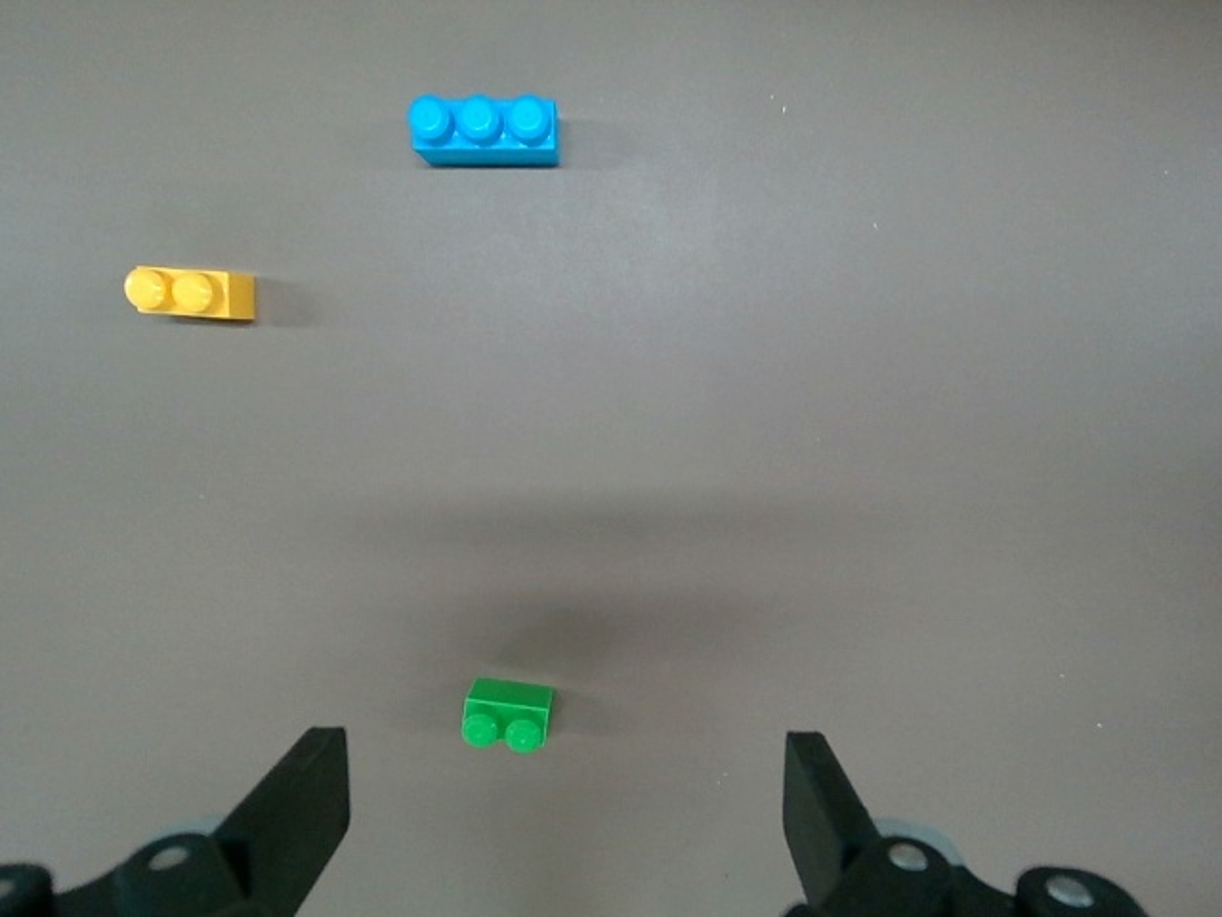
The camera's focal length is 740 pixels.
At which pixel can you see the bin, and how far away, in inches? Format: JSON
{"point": null, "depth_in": null}
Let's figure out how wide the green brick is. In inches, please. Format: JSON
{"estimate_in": 2.5}
